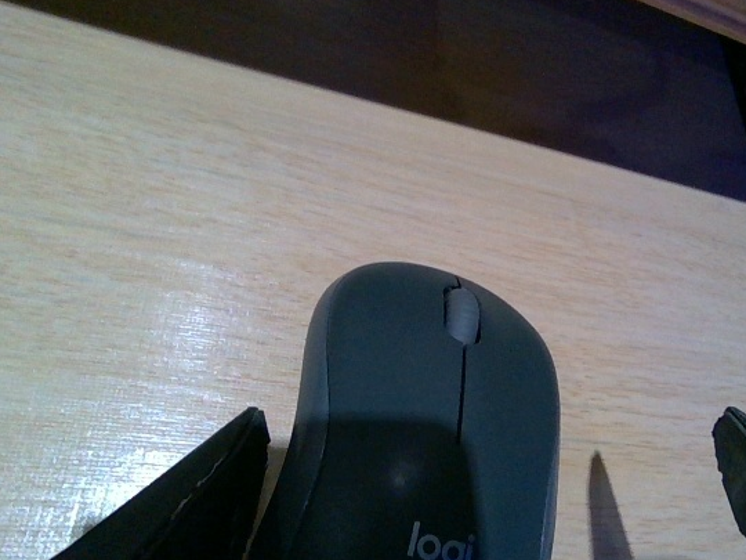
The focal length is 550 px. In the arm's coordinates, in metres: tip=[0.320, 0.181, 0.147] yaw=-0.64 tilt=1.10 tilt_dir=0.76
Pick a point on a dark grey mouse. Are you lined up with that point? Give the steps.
Dark grey mouse: pixel (415, 440)
Going straight down, the gripper lands at: (484, 429)
Error right in the picture ≈ -0.013 m
Error up in the picture ≈ -0.004 m
Picture right, in the arm's axes = (cos(yaw), sin(yaw)) = (cos(-0.64), sin(-0.64)) = (0.802, -0.597)
Picture up, in the arm's axes = (-sin(yaw), cos(yaw)) = (0.597, 0.802)
Move = error right × picture right + error up × picture up = -0.013 × (0.802, -0.597) + (-0.004) × (0.597, 0.802) = (-0.013, 0.005) m
Target = tip + move = (0.320, 0.181) + (-0.013, 0.005) = (0.307, 0.186) m
Distance to move = √((-0.013)² + 0.005²) = 0.014 m
Lined up (within 0.02 m)? 0.014 < 0.02, so yes
